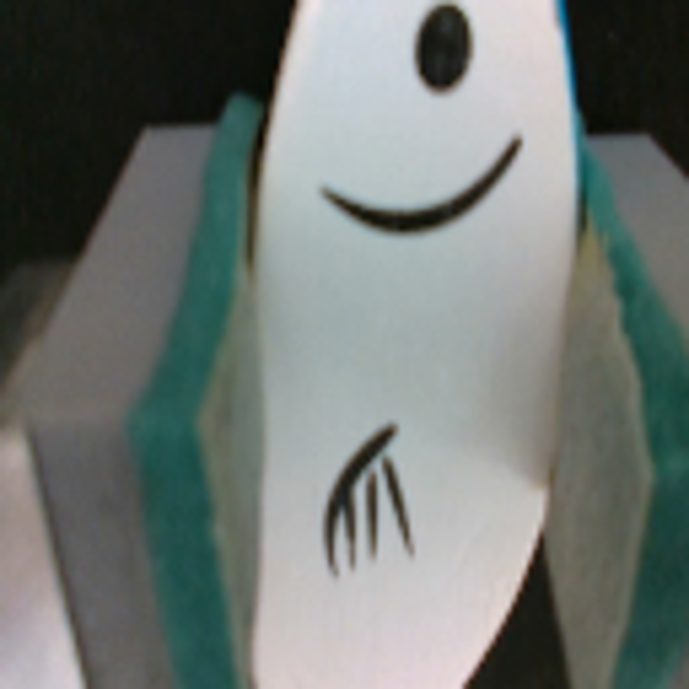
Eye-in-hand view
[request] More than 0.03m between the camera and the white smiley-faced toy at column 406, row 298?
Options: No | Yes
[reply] Yes
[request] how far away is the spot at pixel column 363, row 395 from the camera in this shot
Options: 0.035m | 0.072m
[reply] 0.072m
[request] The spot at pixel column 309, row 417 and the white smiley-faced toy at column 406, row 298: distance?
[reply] 0.014m
